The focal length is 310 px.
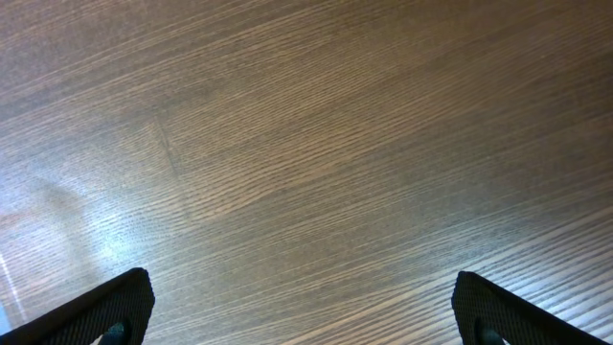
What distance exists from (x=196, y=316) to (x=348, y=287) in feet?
0.427

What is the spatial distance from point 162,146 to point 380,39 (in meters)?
0.210

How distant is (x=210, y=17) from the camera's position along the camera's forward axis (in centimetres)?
27.1

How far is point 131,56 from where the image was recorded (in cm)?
27.0

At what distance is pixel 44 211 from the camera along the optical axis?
0.266 metres

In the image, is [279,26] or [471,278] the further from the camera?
[279,26]

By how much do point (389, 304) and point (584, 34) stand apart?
0.285 m

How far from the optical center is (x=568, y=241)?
25.9cm

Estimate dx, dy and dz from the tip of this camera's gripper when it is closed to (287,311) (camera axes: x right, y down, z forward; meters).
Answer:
(-0.013, 0.083, 0.165)

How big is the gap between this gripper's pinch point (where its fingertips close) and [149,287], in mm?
47

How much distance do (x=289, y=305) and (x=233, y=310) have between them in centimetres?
4.8

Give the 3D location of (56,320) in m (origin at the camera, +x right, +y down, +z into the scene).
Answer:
(-0.049, 0.030, 0.062)

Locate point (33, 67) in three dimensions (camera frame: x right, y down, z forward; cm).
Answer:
(-23.9, -9.1, 27.1)

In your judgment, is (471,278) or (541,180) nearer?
(471,278)

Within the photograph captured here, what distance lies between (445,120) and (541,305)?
0.174m

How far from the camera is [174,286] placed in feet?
0.861

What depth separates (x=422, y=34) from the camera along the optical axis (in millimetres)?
268

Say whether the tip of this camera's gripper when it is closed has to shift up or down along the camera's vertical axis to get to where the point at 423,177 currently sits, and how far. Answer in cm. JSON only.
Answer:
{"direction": "up", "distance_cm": 2.9}

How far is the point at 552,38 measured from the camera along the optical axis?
266 mm

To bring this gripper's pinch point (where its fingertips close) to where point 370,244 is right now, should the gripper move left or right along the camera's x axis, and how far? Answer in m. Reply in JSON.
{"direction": "right", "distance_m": 0.056}

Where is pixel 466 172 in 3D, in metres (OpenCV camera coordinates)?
(0.138, 0.001, 0.262)

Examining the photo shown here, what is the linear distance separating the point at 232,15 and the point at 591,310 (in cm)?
39.3

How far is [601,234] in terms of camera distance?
259 mm

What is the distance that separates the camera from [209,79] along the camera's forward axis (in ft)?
0.882

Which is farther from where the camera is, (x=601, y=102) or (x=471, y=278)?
(x=601, y=102)
